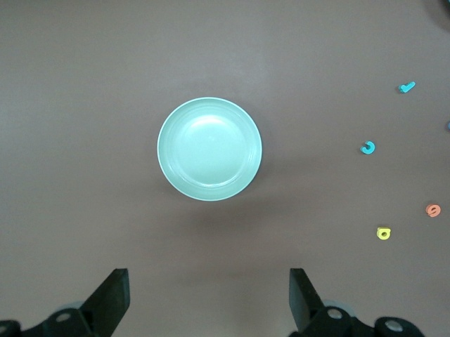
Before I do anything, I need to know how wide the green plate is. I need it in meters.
0.200 metres

